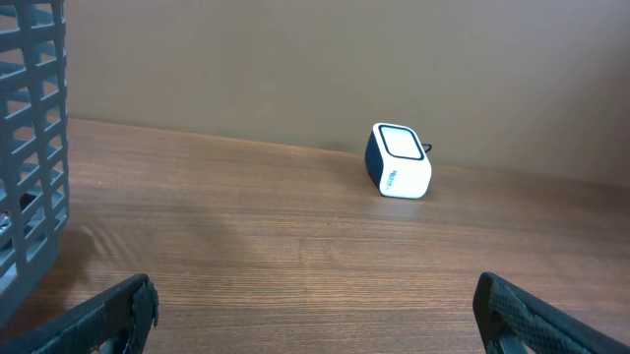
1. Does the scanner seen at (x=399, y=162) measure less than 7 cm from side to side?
No
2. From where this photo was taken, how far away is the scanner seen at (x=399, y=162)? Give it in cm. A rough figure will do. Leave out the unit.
52
